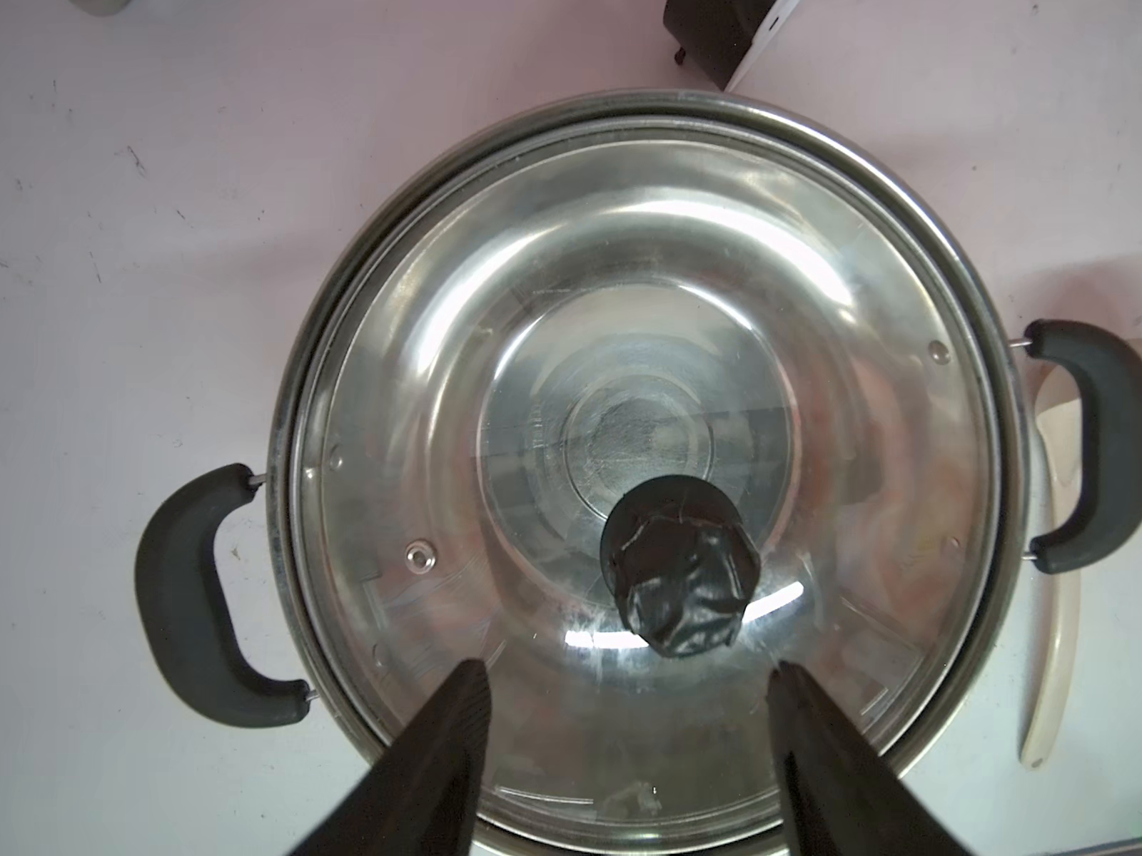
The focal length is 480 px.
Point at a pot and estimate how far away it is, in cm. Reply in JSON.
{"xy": [744, 367], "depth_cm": 27.7}
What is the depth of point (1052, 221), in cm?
27.9
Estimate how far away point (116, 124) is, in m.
0.244
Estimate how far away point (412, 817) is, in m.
0.062
